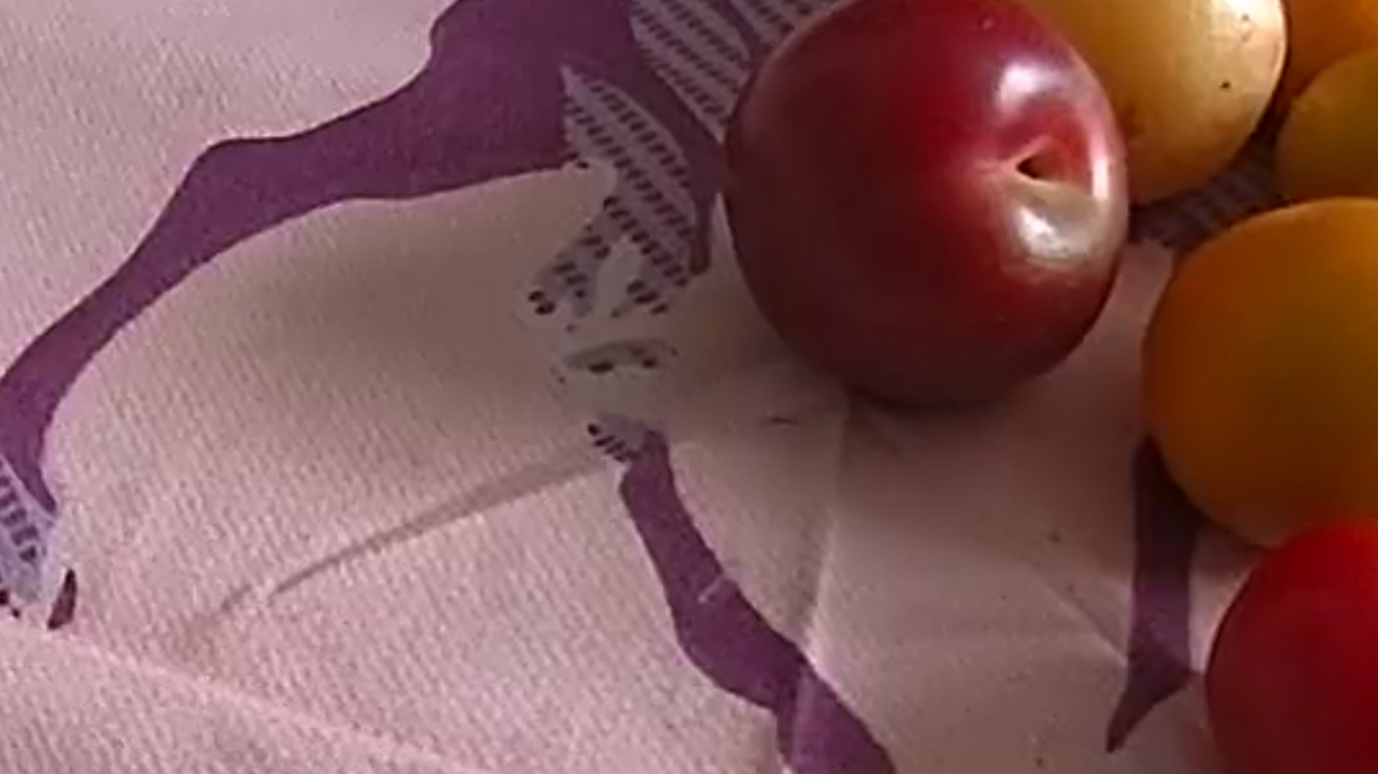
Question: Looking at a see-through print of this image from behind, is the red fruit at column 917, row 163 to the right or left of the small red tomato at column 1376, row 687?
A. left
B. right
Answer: B

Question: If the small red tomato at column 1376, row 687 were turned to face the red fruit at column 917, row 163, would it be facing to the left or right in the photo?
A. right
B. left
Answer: B

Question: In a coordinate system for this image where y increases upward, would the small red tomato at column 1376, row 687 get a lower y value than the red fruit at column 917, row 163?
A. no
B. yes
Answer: B

